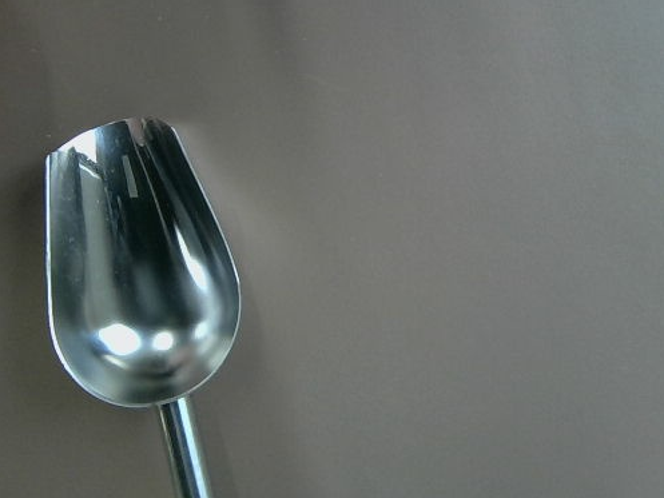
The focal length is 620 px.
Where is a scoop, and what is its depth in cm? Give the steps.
Pixel: (144, 298)
Opposite edges: (48, 309), (239, 309)
Size in the image = 239 - 48 = 191 px
True size ≈ 9.7 cm
Depth = focal length · true size / size in the image = 620 · 9.7 / 191 = 31.5 cm
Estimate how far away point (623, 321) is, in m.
0.354
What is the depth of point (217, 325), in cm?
31.8
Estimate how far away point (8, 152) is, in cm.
34.2
